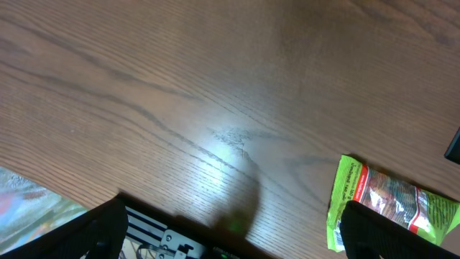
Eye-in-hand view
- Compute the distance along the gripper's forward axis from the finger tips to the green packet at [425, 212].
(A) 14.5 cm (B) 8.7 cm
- (A)
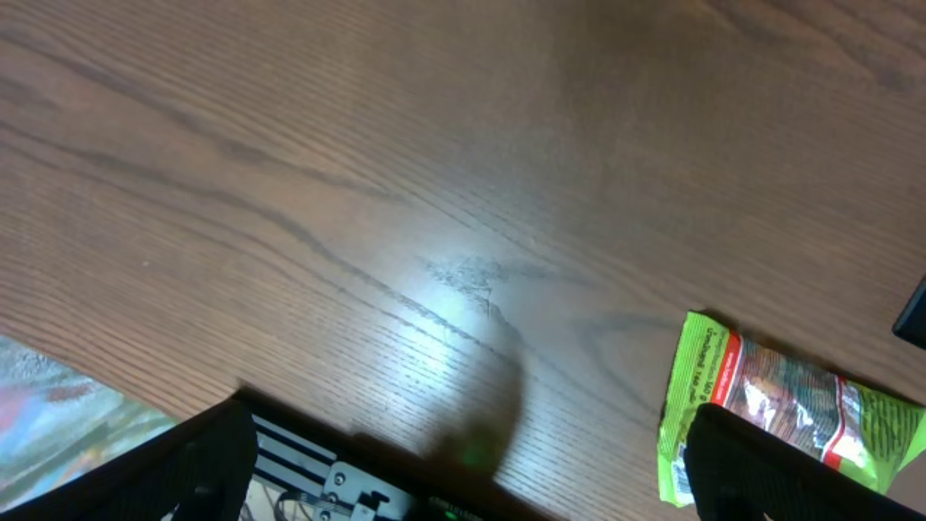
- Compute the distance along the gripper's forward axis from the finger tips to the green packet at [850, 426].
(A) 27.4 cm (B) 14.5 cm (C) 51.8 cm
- (B)
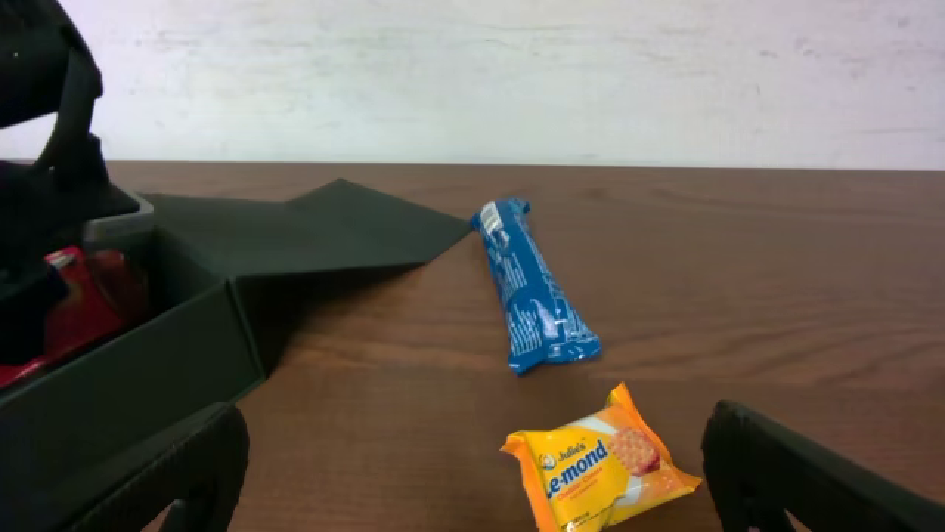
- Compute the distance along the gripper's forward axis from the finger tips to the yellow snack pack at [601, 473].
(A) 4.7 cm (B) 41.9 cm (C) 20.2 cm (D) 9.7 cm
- (D)
